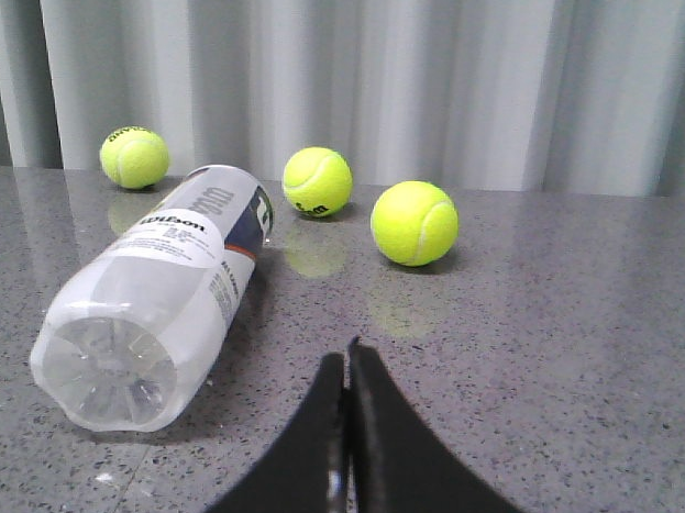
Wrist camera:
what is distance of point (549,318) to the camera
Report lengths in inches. The depth is 13.9 inches.
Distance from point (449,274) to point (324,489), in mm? It's about 355 millimetres.
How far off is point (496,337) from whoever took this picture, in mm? Close to 329 millimetres.
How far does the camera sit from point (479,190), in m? 0.648 metres.
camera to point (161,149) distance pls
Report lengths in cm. Around 57.8 centimetres.
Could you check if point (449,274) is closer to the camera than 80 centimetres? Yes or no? Yes.
